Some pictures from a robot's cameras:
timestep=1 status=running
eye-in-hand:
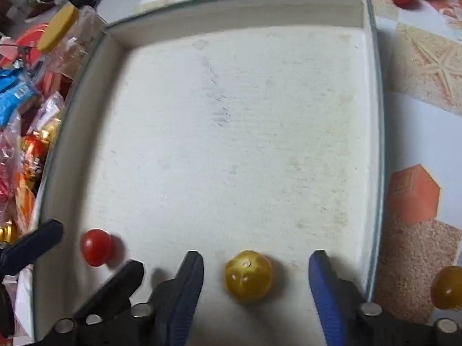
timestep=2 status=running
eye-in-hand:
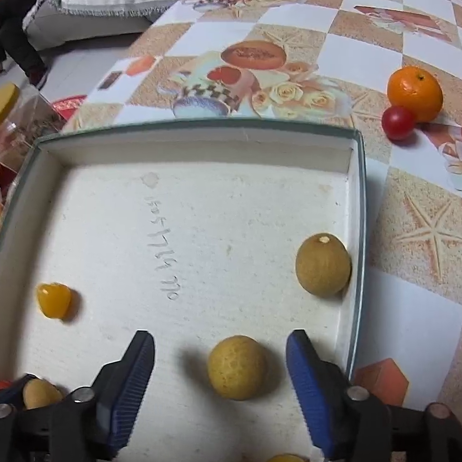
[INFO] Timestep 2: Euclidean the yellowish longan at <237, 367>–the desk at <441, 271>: 11.6 cm
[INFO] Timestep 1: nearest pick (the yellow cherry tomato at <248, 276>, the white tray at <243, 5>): the yellow cherry tomato
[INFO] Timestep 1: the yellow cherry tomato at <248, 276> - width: 2.4 cm
